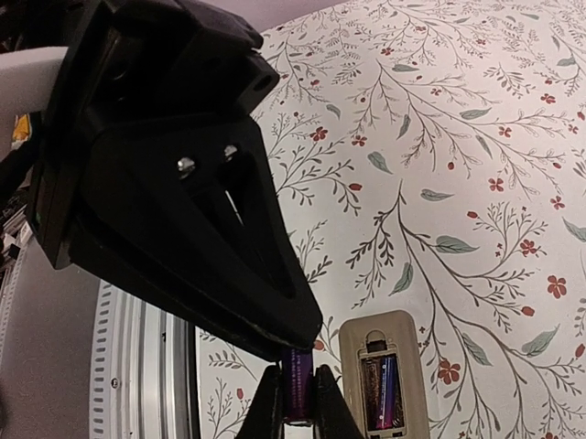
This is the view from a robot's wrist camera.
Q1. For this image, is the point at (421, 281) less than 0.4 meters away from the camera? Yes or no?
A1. Yes.

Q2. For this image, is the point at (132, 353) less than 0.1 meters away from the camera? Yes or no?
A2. No.

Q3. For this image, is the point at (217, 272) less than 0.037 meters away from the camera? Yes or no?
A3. No.

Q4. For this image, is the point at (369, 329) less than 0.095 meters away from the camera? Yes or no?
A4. No.

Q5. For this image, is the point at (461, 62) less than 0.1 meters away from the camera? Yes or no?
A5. No.

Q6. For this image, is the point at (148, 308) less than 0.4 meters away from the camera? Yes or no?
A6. Yes.

